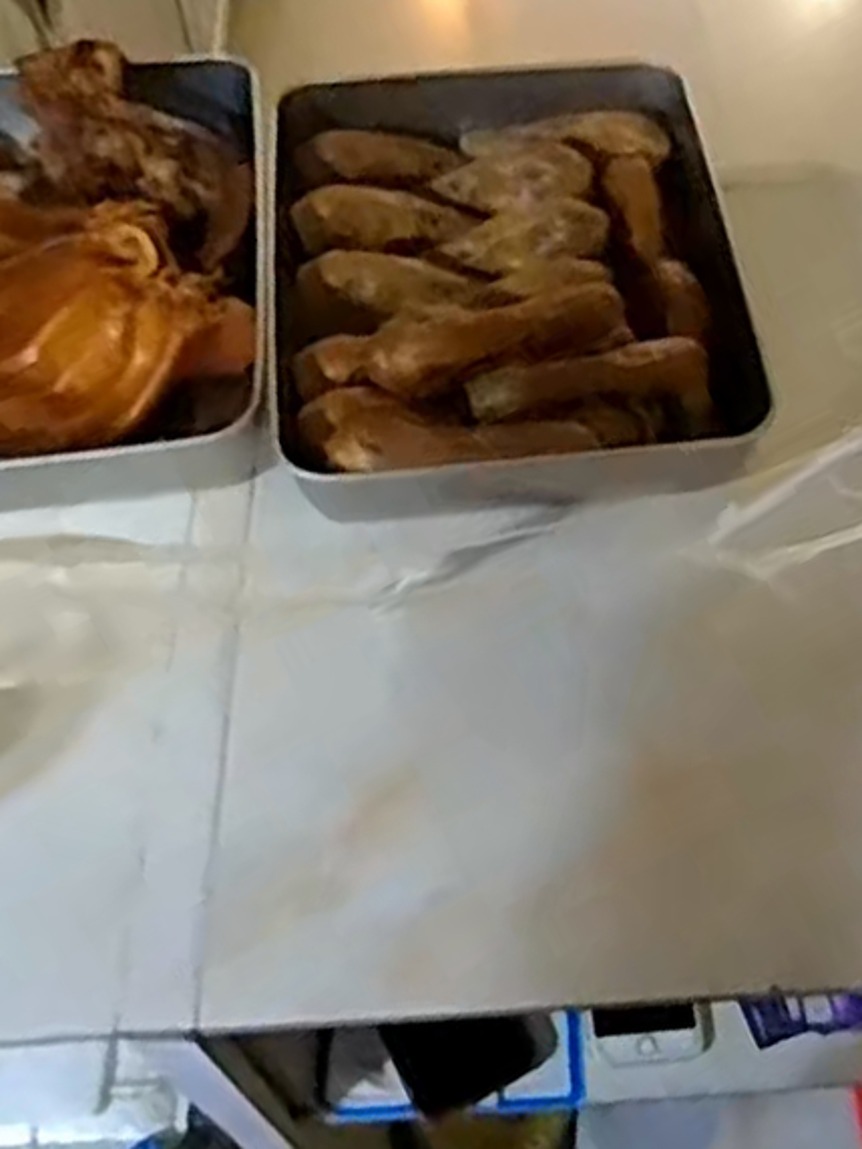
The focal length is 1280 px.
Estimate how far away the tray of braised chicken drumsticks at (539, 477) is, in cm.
70.7
